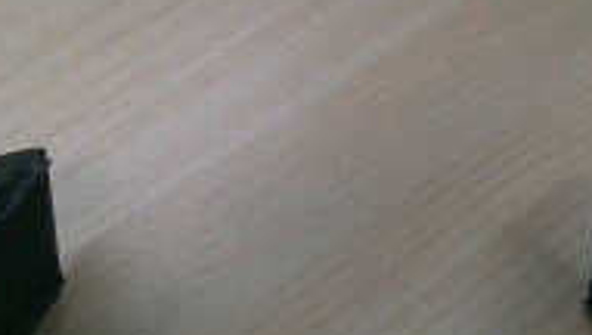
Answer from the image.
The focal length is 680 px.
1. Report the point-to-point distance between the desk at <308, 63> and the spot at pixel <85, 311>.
around 59 millimeters
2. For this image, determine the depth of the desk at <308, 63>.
around 126 millimeters
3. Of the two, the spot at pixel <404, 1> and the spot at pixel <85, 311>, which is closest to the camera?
the spot at pixel <85, 311>
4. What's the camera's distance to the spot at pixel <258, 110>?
around 121 millimeters
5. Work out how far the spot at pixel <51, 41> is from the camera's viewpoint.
around 126 millimeters
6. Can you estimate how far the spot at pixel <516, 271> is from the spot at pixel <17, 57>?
around 96 millimeters
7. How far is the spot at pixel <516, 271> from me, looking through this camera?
around 110 millimeters
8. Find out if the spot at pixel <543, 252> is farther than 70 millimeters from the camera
yes
